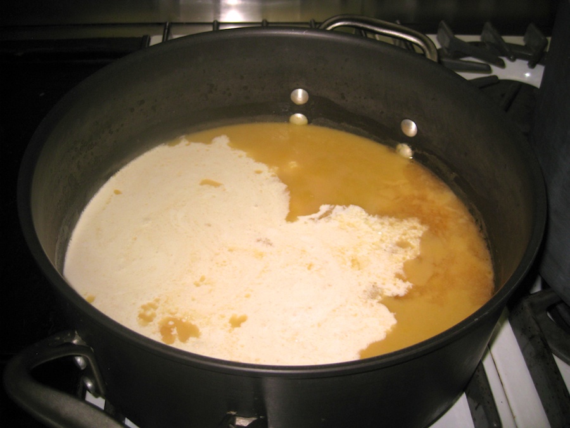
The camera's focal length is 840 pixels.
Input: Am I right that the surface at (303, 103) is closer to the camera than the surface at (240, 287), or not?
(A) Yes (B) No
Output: B
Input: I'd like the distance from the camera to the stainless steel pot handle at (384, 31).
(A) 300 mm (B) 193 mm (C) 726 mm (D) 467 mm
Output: C
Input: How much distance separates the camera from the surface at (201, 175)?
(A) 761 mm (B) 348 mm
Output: A
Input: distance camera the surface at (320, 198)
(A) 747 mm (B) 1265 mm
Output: A
